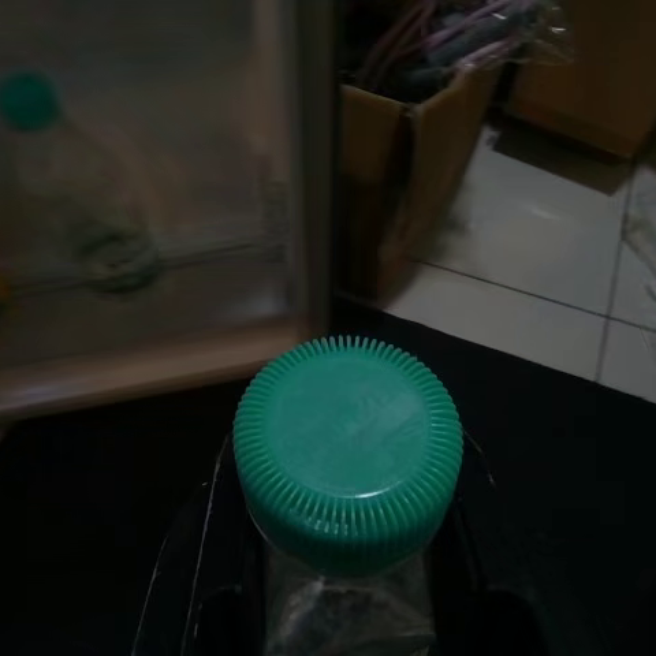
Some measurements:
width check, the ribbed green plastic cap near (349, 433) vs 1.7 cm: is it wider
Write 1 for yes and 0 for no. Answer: 1
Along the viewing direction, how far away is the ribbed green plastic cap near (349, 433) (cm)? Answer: The distance between the camera and the ribbed green plastic cap near (349, 433) comes out to 7.2 cm.
